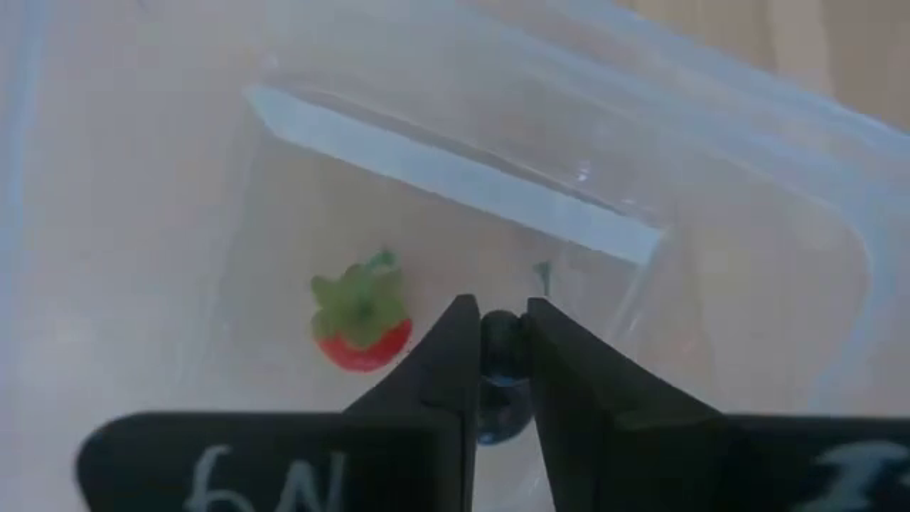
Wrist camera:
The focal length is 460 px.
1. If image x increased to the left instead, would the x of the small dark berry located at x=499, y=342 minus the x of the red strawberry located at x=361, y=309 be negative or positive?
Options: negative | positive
negative
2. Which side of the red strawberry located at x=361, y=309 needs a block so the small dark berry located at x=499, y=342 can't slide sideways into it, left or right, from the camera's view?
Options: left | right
right
